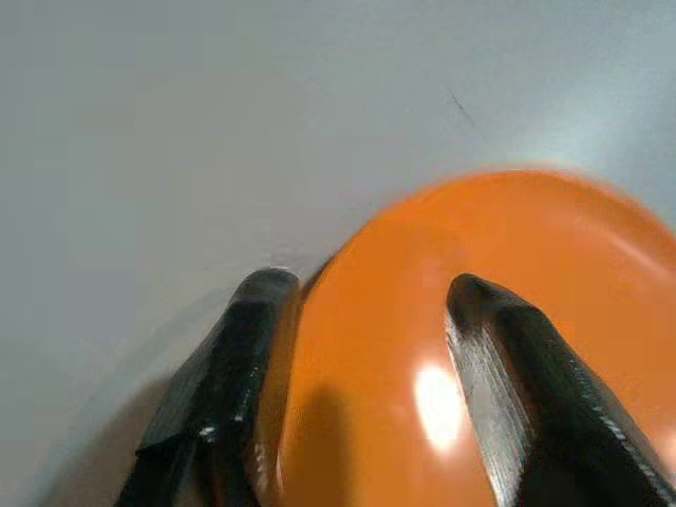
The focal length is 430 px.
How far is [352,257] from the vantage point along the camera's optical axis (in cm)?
14.6

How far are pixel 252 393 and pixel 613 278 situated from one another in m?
0.182

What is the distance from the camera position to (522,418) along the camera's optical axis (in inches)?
2.54

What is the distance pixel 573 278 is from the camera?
0.603 ft

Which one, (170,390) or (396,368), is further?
(396,368)

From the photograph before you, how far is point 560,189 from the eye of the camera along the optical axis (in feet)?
0.636

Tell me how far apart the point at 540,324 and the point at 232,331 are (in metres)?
0.053

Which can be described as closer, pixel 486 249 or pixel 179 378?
pixel 179 378

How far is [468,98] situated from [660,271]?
12.8cm

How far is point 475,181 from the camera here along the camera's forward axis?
19.0 cm

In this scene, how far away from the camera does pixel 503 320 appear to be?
0.077 m

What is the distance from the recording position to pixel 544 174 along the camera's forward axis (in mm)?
199

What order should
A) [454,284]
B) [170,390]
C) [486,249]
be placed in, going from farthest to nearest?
1. [486,249]
2. [454,284]
3. [170,390]

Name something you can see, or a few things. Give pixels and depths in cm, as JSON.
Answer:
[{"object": "orange plate", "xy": [506, 242], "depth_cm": 17.9}]

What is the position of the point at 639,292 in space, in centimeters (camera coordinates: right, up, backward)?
(13.1, -1.7, -18.8)

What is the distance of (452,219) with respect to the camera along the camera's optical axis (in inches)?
6.70

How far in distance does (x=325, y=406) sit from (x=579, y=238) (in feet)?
0.447

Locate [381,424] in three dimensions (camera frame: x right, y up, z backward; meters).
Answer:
(0.012, -0.053, -0.132)
